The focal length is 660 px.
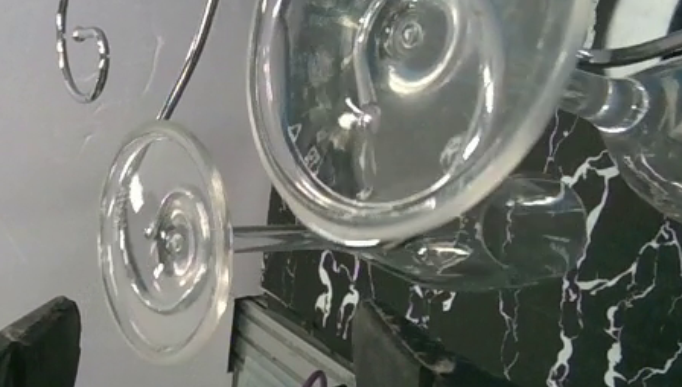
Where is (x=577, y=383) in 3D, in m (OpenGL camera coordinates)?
(0.155, -0.127, -0.456)

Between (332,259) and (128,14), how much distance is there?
1.020ft

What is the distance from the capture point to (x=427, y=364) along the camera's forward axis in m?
0.101

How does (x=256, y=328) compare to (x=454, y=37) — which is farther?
(x=256, y=328)

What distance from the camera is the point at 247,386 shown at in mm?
784

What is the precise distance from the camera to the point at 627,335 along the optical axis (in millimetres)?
432

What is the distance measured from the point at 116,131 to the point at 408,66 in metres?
0.585

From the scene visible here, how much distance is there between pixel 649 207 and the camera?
0.425 meters

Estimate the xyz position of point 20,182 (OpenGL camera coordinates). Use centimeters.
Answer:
(-30.6, 1.2, -59.5)

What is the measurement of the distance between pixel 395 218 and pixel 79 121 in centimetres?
58.1

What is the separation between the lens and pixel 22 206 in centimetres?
60.1

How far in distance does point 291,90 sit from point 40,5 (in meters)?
0.543

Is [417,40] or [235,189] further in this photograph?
[235,189]

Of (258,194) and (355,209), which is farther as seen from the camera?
(258,194)

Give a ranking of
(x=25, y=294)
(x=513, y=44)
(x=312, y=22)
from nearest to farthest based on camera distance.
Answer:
1. (x=513, y=44)
2. (x=312, y=22)
3. (x=25, y=294)

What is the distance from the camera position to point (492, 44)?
9.8cm

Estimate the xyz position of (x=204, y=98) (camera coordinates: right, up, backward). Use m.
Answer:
(-0.146, 0.100, -0.695)

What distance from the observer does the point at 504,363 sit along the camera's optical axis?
50.1cm

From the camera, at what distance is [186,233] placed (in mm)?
181

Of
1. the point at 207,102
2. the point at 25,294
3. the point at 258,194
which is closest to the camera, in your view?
the point at 25,294

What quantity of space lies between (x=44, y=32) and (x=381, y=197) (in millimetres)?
569

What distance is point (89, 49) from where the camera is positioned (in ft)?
2.000

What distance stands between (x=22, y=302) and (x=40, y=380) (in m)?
0.578
